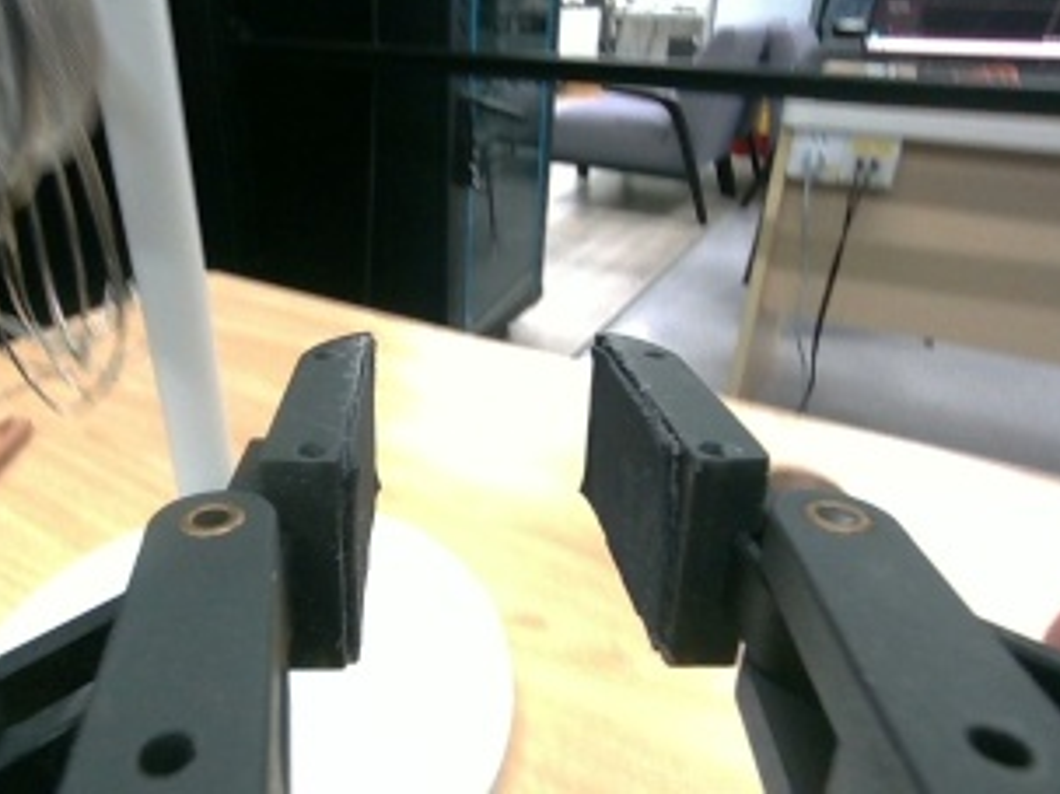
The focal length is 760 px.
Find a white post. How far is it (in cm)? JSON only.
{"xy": [138, 99], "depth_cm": 18.3}
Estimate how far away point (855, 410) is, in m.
1.803
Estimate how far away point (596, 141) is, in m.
2.989
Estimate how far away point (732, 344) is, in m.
2.104
